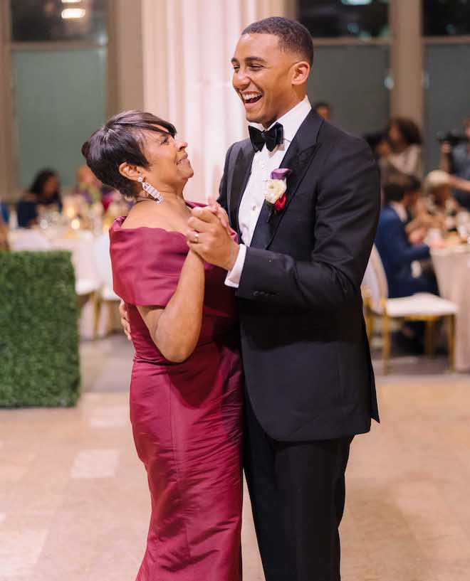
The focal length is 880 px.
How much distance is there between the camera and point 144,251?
82.5 inches

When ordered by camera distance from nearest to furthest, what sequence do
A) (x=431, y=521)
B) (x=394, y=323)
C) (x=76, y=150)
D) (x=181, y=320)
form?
(x=181, y=320), (x=431, y=521), (x=394, y=323), (x=76, y=150)

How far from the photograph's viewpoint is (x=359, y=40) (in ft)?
38.5

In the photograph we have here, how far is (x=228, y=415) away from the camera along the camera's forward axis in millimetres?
2277

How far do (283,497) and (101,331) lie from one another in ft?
17.6

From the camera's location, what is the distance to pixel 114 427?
15.9ft

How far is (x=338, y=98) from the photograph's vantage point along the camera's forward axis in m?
12.2

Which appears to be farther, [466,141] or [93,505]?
[466,141]

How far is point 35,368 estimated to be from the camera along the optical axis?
513cm

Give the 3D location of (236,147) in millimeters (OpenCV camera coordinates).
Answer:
(5, -393, 2428)

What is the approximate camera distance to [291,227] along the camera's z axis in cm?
207

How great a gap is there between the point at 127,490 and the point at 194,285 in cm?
212

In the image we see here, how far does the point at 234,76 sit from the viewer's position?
2125mm

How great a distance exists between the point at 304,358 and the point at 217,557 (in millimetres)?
582

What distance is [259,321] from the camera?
214 cm

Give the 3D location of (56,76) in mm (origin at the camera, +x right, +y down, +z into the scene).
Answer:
(-2406, -2892, 11938)

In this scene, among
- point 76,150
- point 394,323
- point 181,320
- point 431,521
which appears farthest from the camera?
point 76,150

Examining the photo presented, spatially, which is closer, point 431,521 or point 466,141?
point 431,521

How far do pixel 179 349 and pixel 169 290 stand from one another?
0.46 feet

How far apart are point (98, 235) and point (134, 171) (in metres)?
5.58

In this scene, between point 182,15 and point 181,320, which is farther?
point 182,15

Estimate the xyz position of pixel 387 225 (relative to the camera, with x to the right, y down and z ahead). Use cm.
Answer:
(105, -45, 611)

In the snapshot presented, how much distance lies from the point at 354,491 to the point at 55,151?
9.11m
